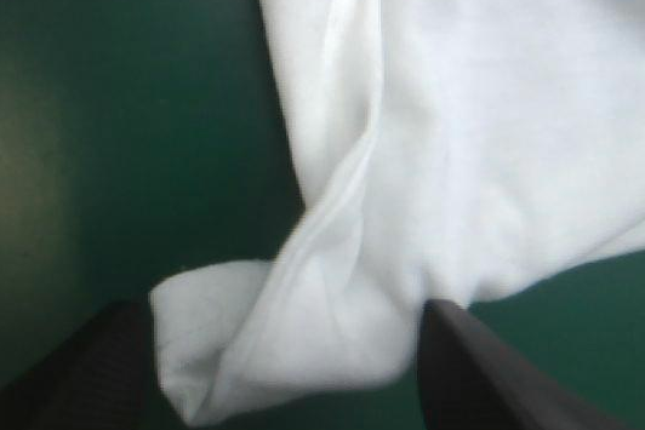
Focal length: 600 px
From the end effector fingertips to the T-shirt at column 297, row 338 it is 0.5 centimetres.
